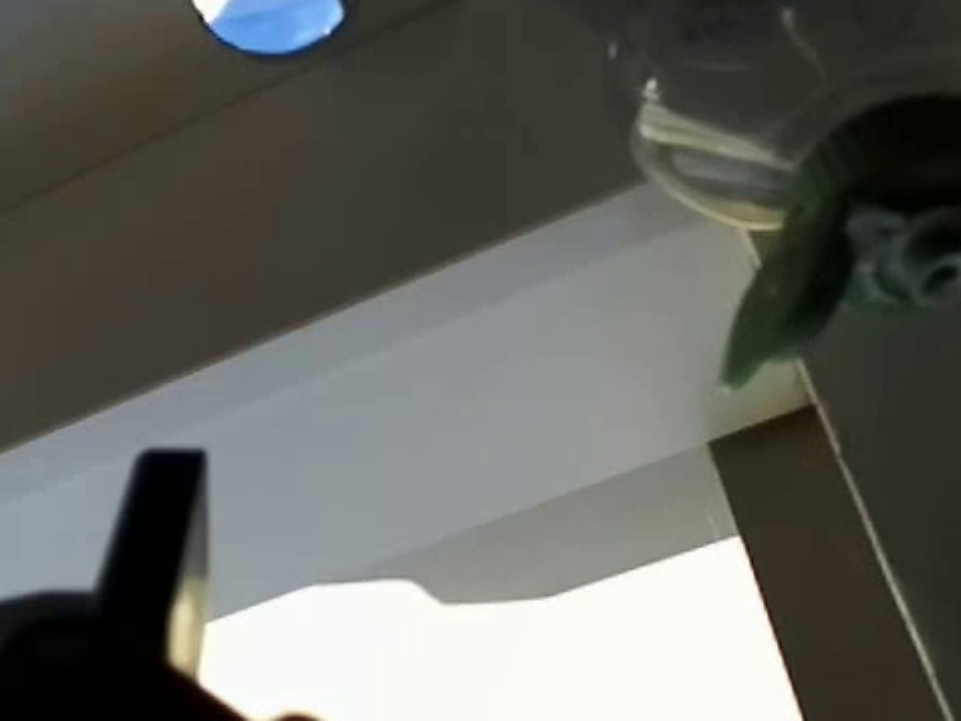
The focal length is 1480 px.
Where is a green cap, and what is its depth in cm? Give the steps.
Location: (907, 222)
Opposite edges: (825, 139), (891, 308)
Size in pixels = sqrt((891 - 825)^2 + (308 - 139)^2) = 181 px
Physical size ≈ 2.4 cm
Depth = focal length * physical size / size in pixels = 1480 * 2.4 / 181 = 19.6 cm
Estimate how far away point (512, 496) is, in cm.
40.5
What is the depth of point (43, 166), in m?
0.439
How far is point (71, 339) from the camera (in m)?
0.394
